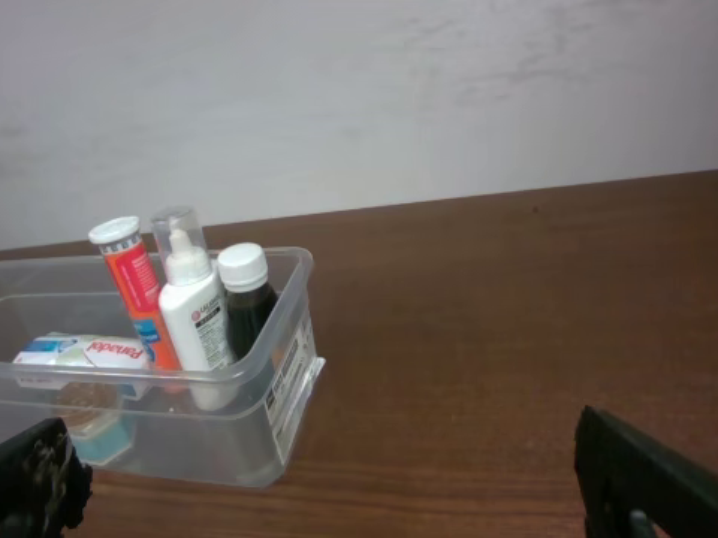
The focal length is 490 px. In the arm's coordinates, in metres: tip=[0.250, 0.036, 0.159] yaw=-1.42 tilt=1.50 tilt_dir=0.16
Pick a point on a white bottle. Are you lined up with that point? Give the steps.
White bottle: pixel (193, 296)
Spot straight below the gripper: below the image
Offset right in the image ~ -0.087 m
Offset up in the image ~ 0.197 m
Image right, in the arm's axes = (cos(yaw), sin(yaw)) = (cos(-1.42), sin(-1.42)) = (0.150, -0.989)
Image up, in the arm's axes = (-sin(yaw), cos(yaw)) = (0.989, 0.150)
Move = offset right * image right + offset up * image up = -0.087 * (0.150, -0.989) + 0.197 * (0.989, 0.150) = (0.182, 0.116) m
Target = tip + move = (0.250, 0.036) + (0.182, 0.116) = (0.432, 0.152) m
Length of the move = sqrt(0.182**2 + 0.116**2) = 0.216 m
Lined up (within 0.02 m)? 0.216 >= 0.02, so no
